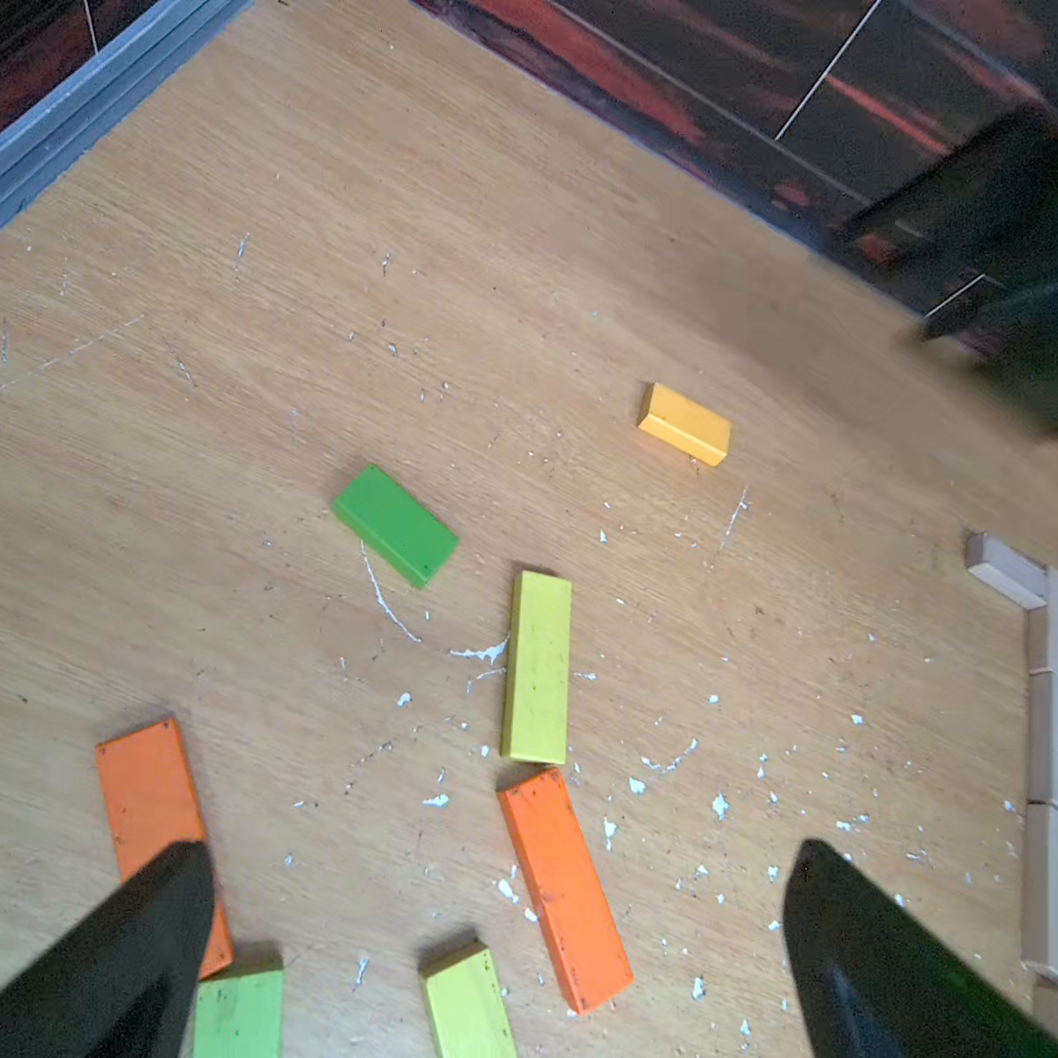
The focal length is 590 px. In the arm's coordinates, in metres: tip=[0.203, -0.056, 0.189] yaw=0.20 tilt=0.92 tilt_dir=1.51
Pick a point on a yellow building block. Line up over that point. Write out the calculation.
Yellow building block: at (461, 982)
Spot straight below the gripper: (346, 834)
Error right in the picture ~ 0.049 m
Error up in the picture ~ -0.052 m
Picture right, in the arm's axes = (cos(yaw), sin(yaw)) = (cos(0.20), sin(0.20)) = (0.980, 0.199)
Picture up, in the arm's axes = (-sin(yaw), cos(yaw)) = (-0.199, 0.980)
Move = error right * picture right + error up * picture up = 0.049 * (0.980, 0.199) + (-0.052) * (-0.199, 0.980) = (0.058, -0.041) m
Goal = tip + move = (0.203, -0.056) + (0.058, -0.041) = (0.261, -0.097) m
Length of the move = sqrt(0.058**2 + (-0.041)**2) = 0.071 m
Lined up before the move (within 0.02 m)? 0.071 >= 0.02, so no
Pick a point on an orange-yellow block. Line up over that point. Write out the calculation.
Orange-yellow block: at (584, 945)
Spot straight below the gripper: (346, 834)
Error right in the picture ~ 0.104 m
Error up in the picture ~ -0.042 m
Picture right, in the arm's axes = (cos(yaw), sin(yaw)) = (cos(0.20), sin(0.20)) = (0.980, 0.199)
Picture up, in the arm's axes = (-sin(yaw), cos(yaw)) = (-0.199, 0.980)
Move = error right * picture right + error up * picture up = 0.104 * (0.980, 0.199) + (-0.042) * (-0.199, 0.980) = (0.110, -0.020) m
Goal = tip + move = (0.203, -0.056) + (0.110, -0.020) = (0.313, -0.076) m
Length of the move = sqrt(0.110**2 + (-0.020)**2) = 0.112 m
Lined up before the move (within 0.02 m)? 0.112 >= 0.02, so no
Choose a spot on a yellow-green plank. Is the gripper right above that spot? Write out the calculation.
Yellow-green plank: at (238, 1004)
Spot straight below the gripper: (346, 834)
Error right in the picture ~ -0.035 m
Error up in the picture ~ -0.052 m
Picture right, in the arm's axes = (cos(yaw), sin(yaw)) = (cos(0.20), sin(0.20)) = (0.980, 0.199)
Picture up, in the arm's axes = (-sin(yaw), cos(yaw)) = (-0.199, 0.980)
Move = error right * picture right + error up * picture up = -0.035 * (0.980, 0.199) + (-0.052) * (-0.199, 0.980) = (-0.024, -0.058) m
Goal = tip + move = (0.203, -0.056) + (-0.024, -0.058) = (0.179, -0.114) m
Length of the move = sqrt((-0.024)**2 + (-0.058)**2) = 0.063 m
Lined up (within 0.02 m)? 0.063 >= 0.02, so no
